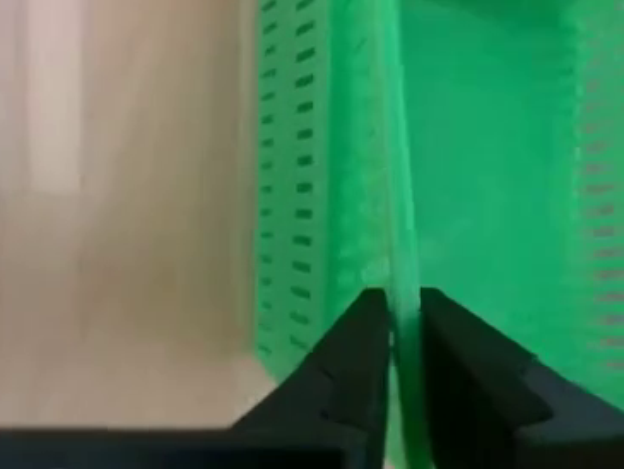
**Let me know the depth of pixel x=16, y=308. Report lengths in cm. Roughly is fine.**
13 centimetres

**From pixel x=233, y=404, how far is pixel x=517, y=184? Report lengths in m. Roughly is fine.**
0.12 metres

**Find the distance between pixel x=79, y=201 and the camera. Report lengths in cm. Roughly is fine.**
14 centimetres

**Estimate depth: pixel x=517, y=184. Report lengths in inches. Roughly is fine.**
7 inches

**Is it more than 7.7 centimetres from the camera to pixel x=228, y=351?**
Yes

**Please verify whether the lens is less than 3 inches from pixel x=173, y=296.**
No

